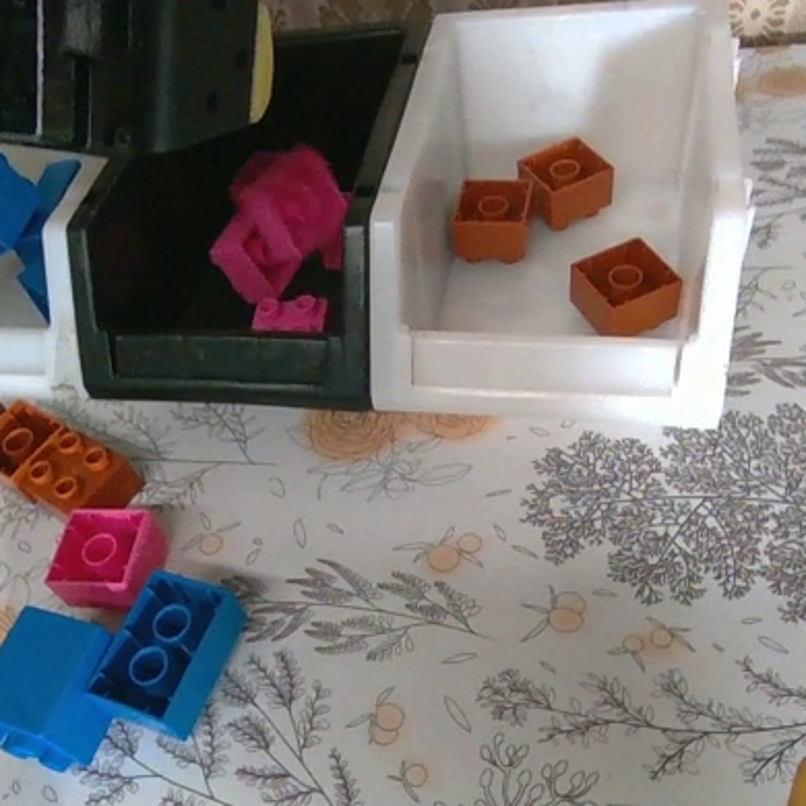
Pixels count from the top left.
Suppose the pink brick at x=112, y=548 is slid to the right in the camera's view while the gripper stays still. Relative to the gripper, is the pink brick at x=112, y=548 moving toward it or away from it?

Toward it

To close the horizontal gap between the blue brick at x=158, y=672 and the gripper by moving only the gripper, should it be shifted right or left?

Left

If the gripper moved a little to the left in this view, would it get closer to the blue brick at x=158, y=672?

Yes

